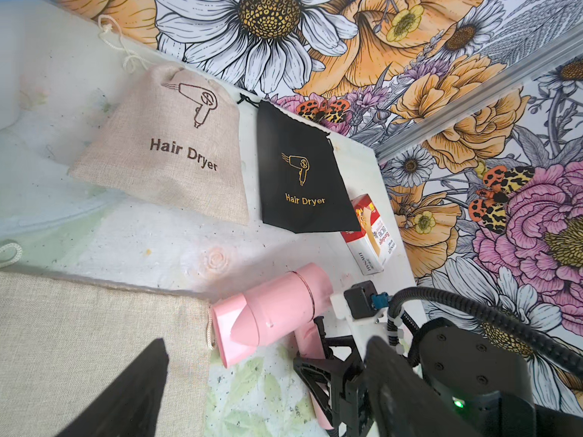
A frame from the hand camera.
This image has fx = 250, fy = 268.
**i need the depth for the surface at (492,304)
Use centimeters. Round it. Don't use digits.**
sixty-seven centimetres

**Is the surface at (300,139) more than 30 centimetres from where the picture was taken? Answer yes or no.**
yes

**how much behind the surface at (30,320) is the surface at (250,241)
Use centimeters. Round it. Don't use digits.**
nineteen centimetres

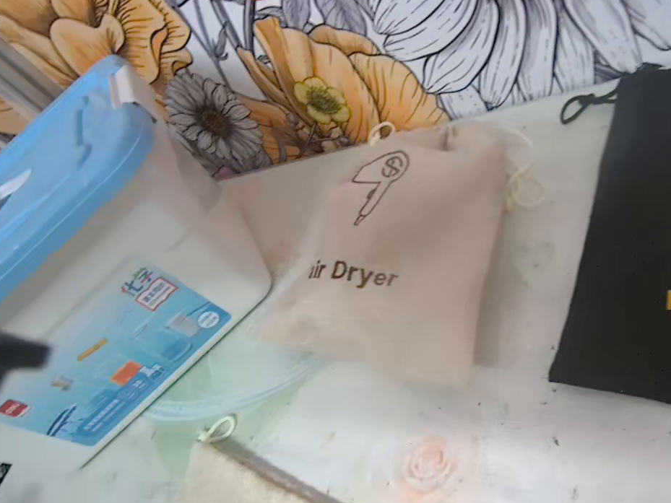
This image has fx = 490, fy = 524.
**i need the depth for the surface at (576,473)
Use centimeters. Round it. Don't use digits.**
twenty-four centimetres

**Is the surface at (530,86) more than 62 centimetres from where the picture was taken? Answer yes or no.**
no

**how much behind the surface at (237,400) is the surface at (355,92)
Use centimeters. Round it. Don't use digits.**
ten centimetres

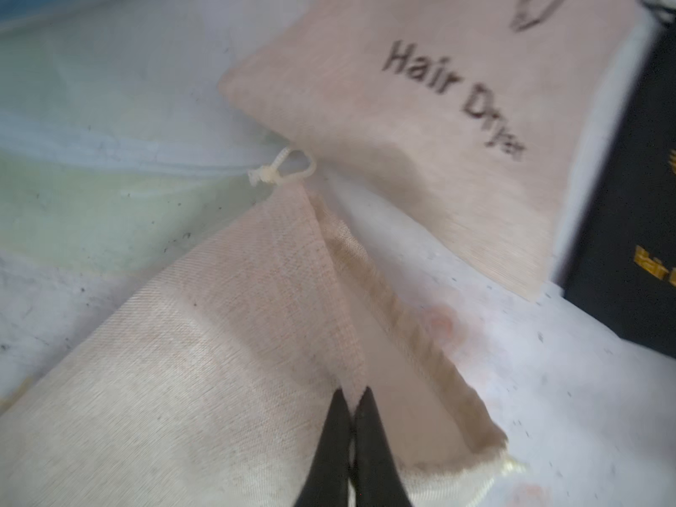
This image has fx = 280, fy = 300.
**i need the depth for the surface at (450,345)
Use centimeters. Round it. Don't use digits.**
twenty centimetres

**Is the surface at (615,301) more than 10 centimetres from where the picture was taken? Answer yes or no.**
yes

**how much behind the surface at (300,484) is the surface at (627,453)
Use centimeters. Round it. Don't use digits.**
eleven centimetres

